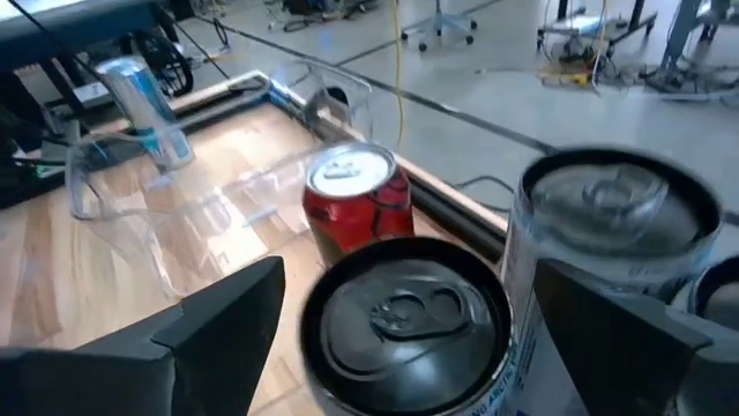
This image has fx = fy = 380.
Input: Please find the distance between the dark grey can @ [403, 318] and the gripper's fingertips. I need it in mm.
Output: 16 millimeters.
